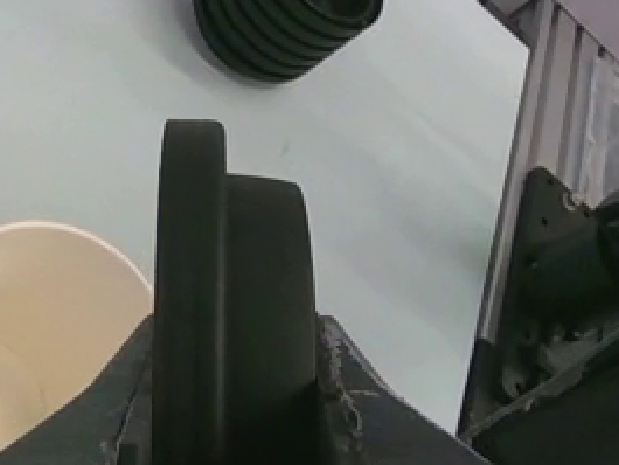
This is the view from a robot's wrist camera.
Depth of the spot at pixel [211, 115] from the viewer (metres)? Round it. It's about 0.50 metres away.
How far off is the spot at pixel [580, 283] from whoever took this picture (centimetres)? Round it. It's roughly 58 centimetres from the lens.
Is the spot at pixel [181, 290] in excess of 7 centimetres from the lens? yes
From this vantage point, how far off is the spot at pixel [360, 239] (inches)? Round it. It's 21 inches away.
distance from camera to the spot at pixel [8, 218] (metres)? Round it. It's roughly 0.40 metres from the lens.
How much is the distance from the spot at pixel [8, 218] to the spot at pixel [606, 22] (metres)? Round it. Roughly 0.60 metres.
